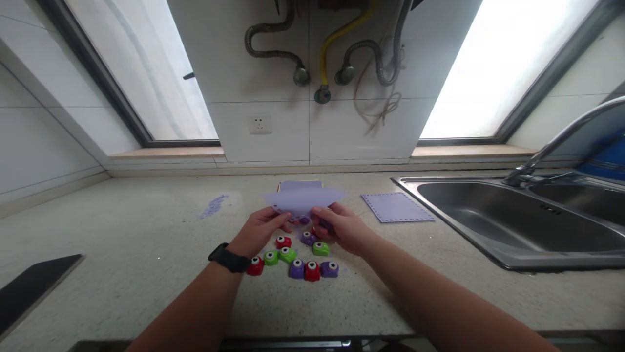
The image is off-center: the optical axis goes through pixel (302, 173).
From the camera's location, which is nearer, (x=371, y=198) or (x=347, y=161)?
(x=371, y=198)

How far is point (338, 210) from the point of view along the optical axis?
281mm

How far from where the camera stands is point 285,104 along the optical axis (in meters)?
0.536

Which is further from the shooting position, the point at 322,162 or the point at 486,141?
the point at 486,141

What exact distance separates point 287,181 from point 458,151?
81.3cm

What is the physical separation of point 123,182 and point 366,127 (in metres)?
1.139

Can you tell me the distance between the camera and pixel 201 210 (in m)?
0.476

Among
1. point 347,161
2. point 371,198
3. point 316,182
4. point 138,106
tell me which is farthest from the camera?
point 138,106

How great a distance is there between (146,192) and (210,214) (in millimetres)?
395

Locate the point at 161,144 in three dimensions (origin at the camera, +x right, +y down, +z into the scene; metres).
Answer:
(-0.798, -0.218, 0.864)

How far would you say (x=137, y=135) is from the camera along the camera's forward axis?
2.536 feet

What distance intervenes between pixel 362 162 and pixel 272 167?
1.303 ft

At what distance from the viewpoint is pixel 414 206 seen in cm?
45.6

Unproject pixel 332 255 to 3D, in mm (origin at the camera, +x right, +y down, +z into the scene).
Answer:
(63, 227, 319)

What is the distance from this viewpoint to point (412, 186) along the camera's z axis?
0.583 metres

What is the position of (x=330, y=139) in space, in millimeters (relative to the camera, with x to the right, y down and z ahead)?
(115, -182, 615)

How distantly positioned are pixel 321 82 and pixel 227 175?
61.5 centimetres

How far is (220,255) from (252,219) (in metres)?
0.087

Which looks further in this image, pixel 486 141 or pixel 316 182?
pixel 486 141

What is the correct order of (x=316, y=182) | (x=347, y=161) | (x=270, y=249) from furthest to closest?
(x=347, y=161)
(x=316, y=182)
(x=270, y=249)

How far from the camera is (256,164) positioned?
2.237ft

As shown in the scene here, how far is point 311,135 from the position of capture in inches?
23.94

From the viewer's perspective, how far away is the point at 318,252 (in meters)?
0.313
